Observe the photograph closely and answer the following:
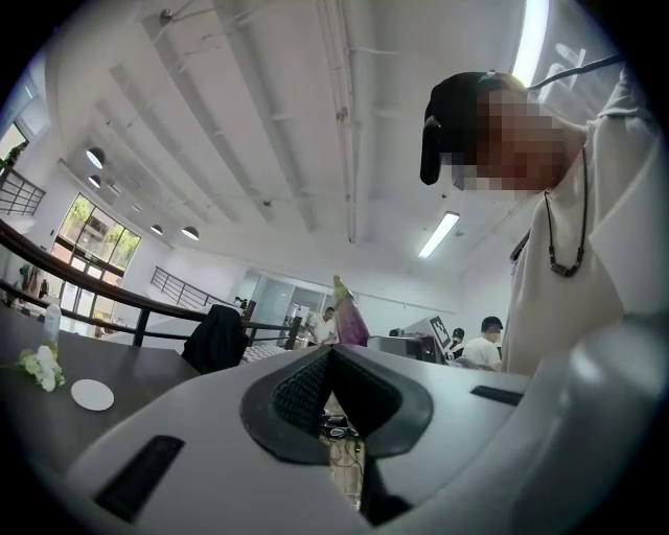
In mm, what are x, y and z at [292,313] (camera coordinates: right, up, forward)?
(-1361, -1655, 5267)

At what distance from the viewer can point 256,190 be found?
352.3 cm

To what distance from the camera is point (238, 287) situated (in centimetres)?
456.2

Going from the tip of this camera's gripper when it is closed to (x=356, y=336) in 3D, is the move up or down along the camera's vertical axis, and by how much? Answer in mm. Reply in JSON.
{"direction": "down", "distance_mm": 34}

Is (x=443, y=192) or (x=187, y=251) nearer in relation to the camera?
(x=443, y=192)

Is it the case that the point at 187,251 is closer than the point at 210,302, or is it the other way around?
the point at 210,302

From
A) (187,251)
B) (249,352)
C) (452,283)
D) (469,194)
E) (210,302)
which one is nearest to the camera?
(249,352)

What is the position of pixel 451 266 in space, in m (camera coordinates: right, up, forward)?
(2.863, -0.011, 3.247)

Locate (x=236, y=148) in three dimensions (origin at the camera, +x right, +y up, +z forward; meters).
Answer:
(-1.915, 2.391, 2.470)

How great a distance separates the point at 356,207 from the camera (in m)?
2.77

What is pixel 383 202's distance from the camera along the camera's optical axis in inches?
103.73

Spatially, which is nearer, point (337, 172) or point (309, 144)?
point (309, 144)

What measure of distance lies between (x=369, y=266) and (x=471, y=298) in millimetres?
2434

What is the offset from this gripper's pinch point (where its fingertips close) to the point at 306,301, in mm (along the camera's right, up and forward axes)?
(-859, -1162, 5243)

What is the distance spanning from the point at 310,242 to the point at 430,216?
297.0 centimetres

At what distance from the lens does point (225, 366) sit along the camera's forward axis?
951 mm

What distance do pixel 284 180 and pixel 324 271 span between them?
2260 mm

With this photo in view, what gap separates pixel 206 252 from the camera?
4875mm

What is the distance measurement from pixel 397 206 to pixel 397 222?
419mm

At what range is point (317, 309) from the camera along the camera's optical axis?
17.023 feet

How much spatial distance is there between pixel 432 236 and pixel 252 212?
179.67 inches

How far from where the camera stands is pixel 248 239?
15.579ft

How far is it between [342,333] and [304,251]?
4.16m

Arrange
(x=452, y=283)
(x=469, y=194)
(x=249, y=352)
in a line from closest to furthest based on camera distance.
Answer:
(x=249, y=352) → (x=469, y=194) → (x=452, y=283)

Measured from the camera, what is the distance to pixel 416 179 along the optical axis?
203.5 centimetres

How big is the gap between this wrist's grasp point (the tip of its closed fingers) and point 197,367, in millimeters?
1226

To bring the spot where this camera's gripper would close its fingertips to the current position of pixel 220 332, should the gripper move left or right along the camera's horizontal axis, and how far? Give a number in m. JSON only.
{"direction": "left", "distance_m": 0.815}
